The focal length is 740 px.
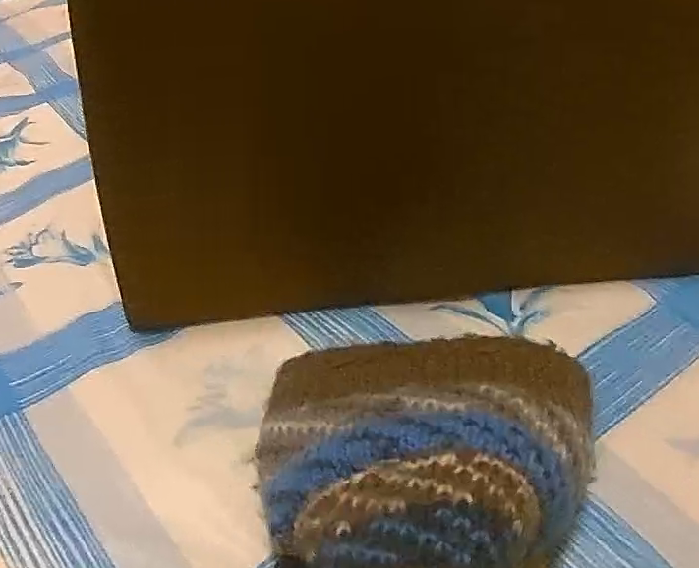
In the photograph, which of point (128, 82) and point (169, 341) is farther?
point (169, 341)

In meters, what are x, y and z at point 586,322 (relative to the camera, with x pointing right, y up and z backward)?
(0.079, -0.012, -0.237)

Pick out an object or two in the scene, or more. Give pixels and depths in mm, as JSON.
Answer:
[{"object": "dark brown open box", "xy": [521, 101], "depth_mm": 204}]

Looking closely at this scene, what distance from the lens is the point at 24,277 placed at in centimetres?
25.9

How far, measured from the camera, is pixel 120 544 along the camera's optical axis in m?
0.169

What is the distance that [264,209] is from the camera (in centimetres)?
21.3

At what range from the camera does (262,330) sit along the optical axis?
23.3 cm

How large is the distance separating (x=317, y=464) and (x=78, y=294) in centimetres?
14.3

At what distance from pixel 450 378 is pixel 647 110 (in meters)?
0.117

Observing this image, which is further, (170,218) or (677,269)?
(677,269)

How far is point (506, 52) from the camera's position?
19.4 cm

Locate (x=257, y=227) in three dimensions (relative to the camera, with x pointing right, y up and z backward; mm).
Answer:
(-27, 17, -216)

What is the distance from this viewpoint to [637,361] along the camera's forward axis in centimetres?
22.3

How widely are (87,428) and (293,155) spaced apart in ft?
0.319

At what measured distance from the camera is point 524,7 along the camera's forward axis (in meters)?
0.186

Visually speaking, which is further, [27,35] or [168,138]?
[27,35]

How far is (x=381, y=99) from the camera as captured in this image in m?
0.197

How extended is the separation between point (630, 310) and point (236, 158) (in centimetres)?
14.3
